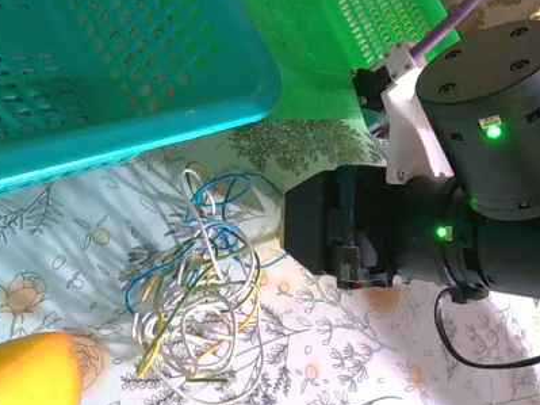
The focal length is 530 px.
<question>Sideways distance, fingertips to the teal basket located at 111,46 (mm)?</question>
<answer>left by 133</answer>
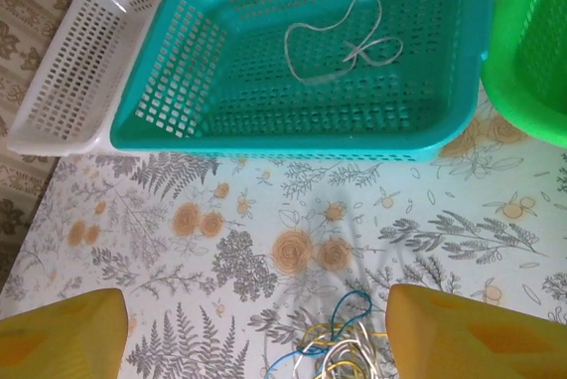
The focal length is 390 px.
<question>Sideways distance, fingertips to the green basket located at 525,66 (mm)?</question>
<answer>right by 176</answer>
